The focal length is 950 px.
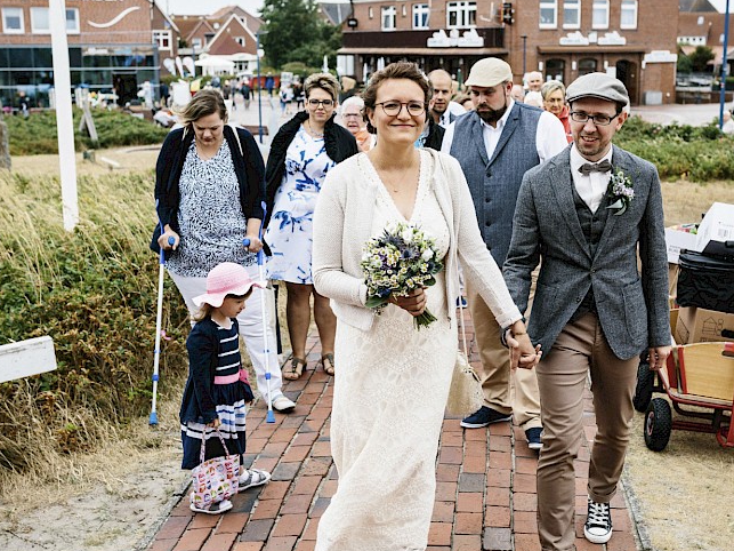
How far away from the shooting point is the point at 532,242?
4.00m

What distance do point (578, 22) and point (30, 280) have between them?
145ft

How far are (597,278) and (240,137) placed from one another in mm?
2699

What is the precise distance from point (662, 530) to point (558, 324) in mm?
1365

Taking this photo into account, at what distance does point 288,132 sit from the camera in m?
6.48

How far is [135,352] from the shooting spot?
663cm

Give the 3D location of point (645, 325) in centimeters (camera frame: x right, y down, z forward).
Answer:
(117, 21, 396)

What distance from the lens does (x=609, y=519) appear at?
4420 millimetres

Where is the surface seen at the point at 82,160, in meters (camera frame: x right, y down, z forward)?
(-6.48, -2.62, 22.11)

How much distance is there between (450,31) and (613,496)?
4673 centimetres

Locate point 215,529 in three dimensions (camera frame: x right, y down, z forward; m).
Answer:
(-0.72, 1.21, 4.61)

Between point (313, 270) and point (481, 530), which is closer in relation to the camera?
point (313, 270)

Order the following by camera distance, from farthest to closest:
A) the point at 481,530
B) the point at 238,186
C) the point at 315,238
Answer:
the point at 238,186
the point at 481,530
the point at 315,238

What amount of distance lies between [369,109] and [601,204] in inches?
40.2

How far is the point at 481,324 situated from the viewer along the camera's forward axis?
563 cm

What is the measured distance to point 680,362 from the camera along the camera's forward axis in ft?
17.5

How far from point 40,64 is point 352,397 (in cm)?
4550

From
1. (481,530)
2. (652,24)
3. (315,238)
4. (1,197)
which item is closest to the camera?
(315,238)

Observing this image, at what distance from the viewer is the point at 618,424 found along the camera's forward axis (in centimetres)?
409

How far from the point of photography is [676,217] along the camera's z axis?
42.5ft

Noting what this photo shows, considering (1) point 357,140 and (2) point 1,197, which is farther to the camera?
(2) point 1,197

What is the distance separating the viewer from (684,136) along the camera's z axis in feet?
72.7

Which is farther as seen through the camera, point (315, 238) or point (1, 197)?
point (1, 197)
